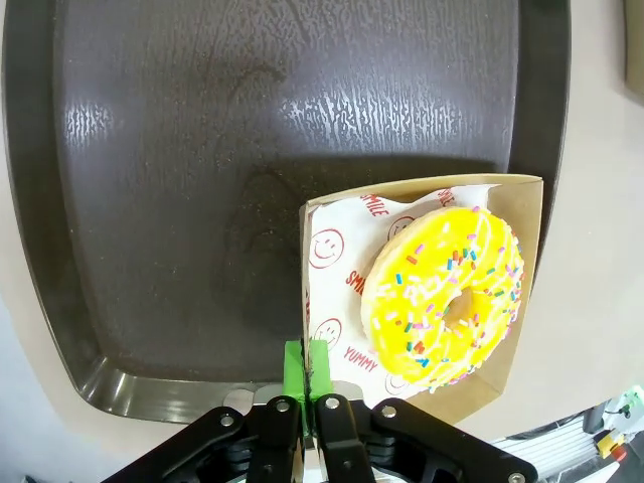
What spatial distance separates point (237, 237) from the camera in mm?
189

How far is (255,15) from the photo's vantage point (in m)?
0.15

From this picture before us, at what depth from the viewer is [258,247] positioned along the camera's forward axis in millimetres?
192

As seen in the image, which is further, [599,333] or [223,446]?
[599,333]

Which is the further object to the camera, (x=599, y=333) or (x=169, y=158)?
(x=599, y=333)

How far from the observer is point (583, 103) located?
0.18 metres

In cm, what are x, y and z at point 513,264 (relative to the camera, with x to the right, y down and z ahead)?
(10.2, 0.8, 17.0)

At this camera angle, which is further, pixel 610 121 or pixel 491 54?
pixel 610 121

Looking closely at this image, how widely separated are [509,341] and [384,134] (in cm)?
14.5

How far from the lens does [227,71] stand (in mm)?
156

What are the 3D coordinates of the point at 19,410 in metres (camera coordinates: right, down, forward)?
(-0.273, 0.149, 0.232)

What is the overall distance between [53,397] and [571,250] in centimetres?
42.0

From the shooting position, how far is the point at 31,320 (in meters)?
0.20

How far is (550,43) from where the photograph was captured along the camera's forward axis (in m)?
0.14

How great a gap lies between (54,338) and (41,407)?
5.12 inches

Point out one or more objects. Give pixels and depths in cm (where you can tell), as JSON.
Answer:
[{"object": "yellow-iced donut", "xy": [449, 296]}, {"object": "paper-lined cardboard box", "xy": [336, 257], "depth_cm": 15.0}]

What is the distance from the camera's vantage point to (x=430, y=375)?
0.17m

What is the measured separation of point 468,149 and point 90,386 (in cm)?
27.7
